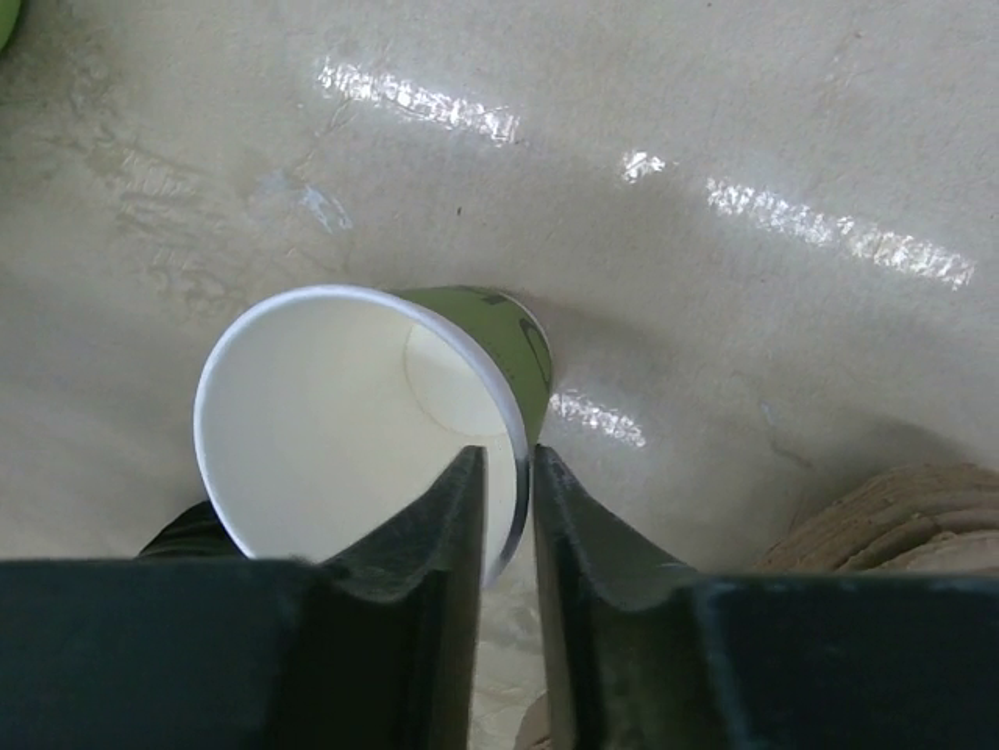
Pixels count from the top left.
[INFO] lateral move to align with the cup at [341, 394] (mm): 54 left
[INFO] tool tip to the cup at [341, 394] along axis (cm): 4.4
